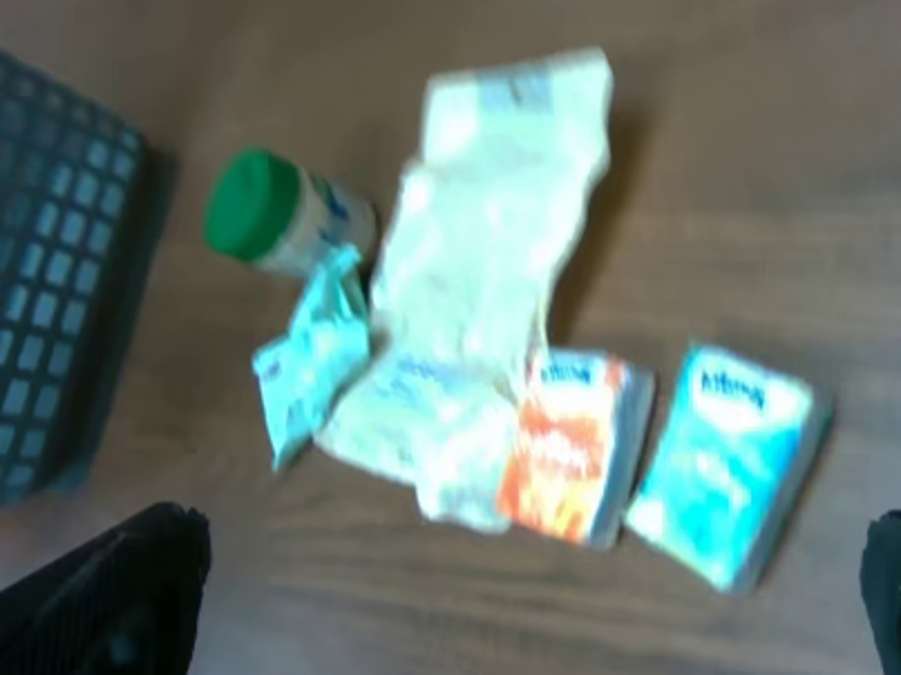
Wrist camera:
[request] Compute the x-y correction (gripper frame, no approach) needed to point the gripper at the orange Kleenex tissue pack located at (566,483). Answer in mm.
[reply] Right: 6 millimeters and down: 127 millimeters.
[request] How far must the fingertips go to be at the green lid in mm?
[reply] 363 millimeters.
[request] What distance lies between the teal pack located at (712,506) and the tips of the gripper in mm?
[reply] 173 millimeters.
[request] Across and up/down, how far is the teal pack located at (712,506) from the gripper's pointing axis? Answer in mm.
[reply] Right: 56 millimeters and down: 105 millimeters.
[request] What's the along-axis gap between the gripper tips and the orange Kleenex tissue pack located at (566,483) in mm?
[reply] 163 millimeters.
